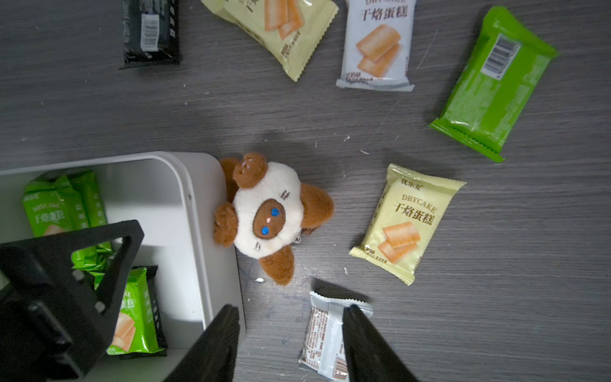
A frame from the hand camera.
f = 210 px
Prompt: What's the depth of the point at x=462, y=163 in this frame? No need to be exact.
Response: About 17 centimeters.

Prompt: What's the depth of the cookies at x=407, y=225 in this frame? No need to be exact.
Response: About 17 centimeters.

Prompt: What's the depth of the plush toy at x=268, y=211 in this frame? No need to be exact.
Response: About 16 centimeters.

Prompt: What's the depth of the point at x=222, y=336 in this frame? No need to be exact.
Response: About 8 centimeters.

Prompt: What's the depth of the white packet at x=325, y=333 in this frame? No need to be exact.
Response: About 19 centimeters.

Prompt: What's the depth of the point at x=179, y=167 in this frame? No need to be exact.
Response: About 14 centimeters.

